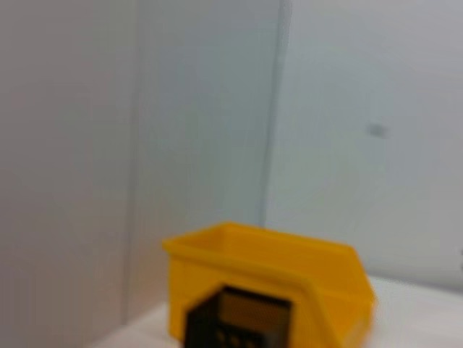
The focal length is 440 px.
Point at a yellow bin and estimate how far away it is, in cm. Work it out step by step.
Location: (268, 251)
Endpoints: (169, 279), (373, 292)
Size in pixels = √((373 - 169)² + (292 - 279)²) = 204 px
Real size ≈ 28.1 cm
Distance = focal length × real size / size in pixels = 440 × 28.1 / 204 = 60.6 cm
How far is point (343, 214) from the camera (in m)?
0.883
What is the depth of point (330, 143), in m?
0.886
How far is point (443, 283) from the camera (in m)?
0.805
